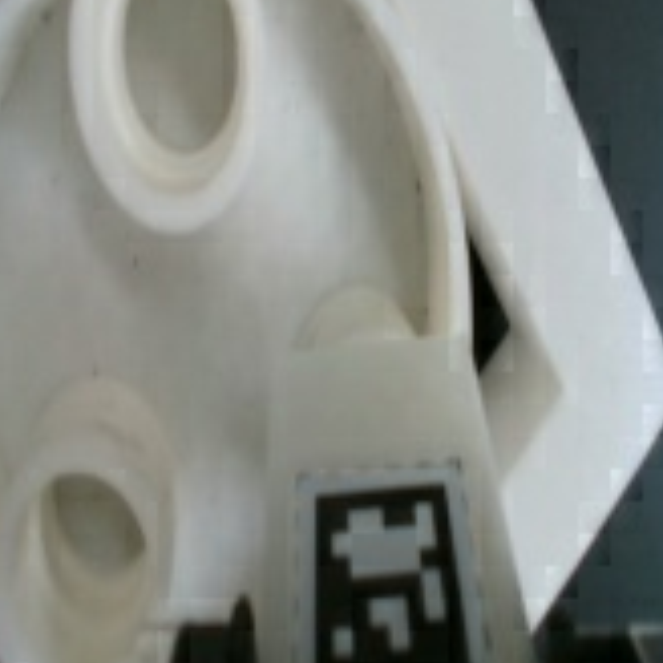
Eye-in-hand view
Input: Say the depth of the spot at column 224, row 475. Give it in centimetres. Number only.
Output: 14.9
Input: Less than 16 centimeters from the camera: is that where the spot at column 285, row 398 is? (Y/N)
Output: Y
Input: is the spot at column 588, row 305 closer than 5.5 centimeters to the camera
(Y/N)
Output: N
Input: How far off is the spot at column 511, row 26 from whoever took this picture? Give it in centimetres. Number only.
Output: 12.1
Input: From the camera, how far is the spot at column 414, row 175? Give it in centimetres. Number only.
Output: 14.0
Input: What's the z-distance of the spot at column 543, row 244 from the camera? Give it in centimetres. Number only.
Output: 12.8
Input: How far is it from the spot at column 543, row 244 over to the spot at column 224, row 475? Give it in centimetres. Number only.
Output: 7.7
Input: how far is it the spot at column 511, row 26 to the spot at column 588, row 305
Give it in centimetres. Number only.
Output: 3.7
